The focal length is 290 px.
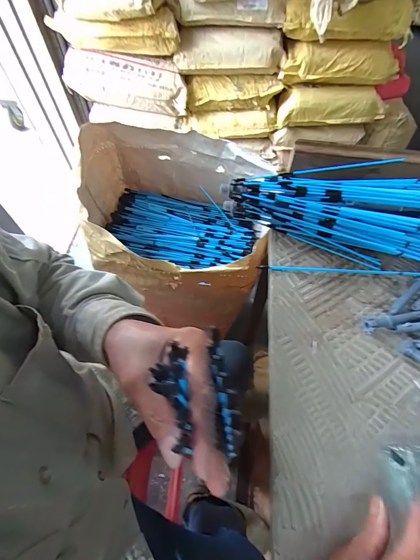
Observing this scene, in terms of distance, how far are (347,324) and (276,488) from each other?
0.196 m

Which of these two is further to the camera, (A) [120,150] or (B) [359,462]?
(A) [120,150]

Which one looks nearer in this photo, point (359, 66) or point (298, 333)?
point (298, 333)

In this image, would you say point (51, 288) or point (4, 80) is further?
point (4, 80)

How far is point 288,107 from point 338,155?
0.961 m

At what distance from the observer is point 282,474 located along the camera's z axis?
0.277 meters

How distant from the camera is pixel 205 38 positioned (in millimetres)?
1079

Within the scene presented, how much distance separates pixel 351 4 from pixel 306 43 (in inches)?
6.94

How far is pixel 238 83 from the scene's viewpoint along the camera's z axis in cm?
116.0

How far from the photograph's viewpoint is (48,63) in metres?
1.123

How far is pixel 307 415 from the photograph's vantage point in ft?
0.992

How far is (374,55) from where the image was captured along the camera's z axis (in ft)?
3.339

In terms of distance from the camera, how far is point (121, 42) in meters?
1.043

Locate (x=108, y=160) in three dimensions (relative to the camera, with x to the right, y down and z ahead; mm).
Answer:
(-227, -271, 686)

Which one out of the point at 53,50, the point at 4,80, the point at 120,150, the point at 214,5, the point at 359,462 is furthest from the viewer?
the point at 4,80

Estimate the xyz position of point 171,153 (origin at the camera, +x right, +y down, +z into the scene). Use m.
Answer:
(-0.085, -0.292, 0.687)

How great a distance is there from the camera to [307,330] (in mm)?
350

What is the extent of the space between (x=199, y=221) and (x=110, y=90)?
0.868m

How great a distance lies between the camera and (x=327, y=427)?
0.973 feet

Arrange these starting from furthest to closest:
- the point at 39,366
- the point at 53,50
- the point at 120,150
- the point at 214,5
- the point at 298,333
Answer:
the point at 53,50
the point at 214,5
the point at 120,150
the point at 298,333
the point at 39,366

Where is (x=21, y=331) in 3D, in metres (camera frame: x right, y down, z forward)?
(-0.153, 0.042, 0.251)

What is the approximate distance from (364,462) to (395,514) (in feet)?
0.140

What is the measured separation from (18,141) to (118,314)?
2.000 meters
